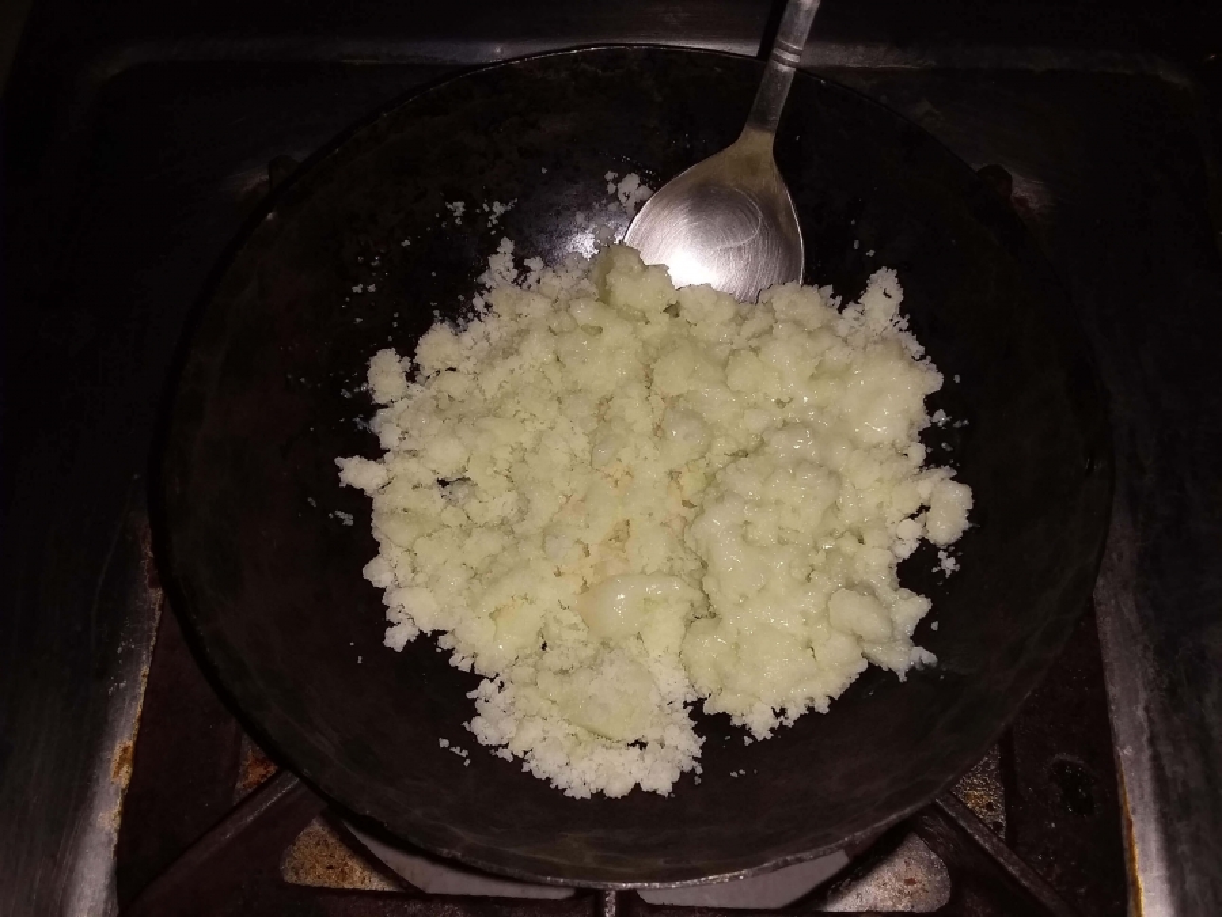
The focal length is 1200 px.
Compute the depth of the spoon bowl at (724, 223) in camera coordinates. Measure in inches. Roughly is fine. Use a full sentence.
The spoon bowl at (724, 223) has a depth from the camera of 15 inches.
Report the point-to-point distance between the food in pan at (653, 510) and point (1090, 99). Measure in inches. Roughly is fine. Use a full sentence.
The 3D distance between the food in pan at (653, 510) and point (1090, 99) comes to 9 inches.
is the food in pan nearer to camera compared to point (1090, 99)
yes
Tell me the distance from the camera to point (684, 382). Measure in inches. Roughly is fine. Use a full sentence.
The z-distance from the camera to point (684, 382) is 14 inches.
Next, the distance between the spoon bowl at (724, 223) and point (892, 435). Measure in inches. Roughly is fine. Use a full sentence.
The 3D distance between the spoon bowl at (724, 223) and point (892, 435) comes to 3 inches.
Estimate the camera's range to point (892, 435). Measure in inches. Roughly is fine. Use a full sentence.
Relative to the camera, point (892, 435) sits at a depth of 14 inches.
Find the distance between point (450, 688) and the camera. Measure in inches. Roughly is fine. Use a full sentence.
Point (450, 688) has a depth from the camera of 13 inches.
